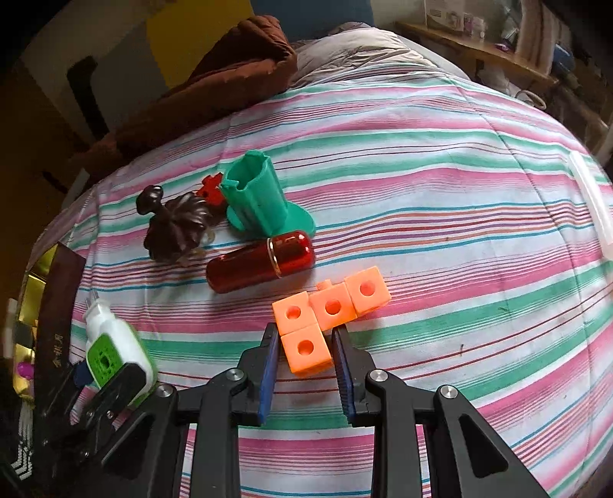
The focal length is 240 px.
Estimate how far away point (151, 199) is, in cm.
13.2
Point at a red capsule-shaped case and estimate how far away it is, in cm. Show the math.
Position in the image: (261, 261)
Edge pixels: (254, 242), (265, 282)
Size in pixels = √((265 - 254)² + (282 - 242)²) = 41 px
True size ≈ 2.6 cm
Distance from the camera = focal length × true size / size in pixels = 240 × 2.6 / 41 = 15.2 cm
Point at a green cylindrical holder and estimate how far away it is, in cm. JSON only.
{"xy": [261, 195], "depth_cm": 13.8}
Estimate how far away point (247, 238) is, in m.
0.177
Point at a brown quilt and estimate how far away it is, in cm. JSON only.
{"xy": [230, 77], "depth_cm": 21.8}
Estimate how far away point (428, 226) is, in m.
0.150
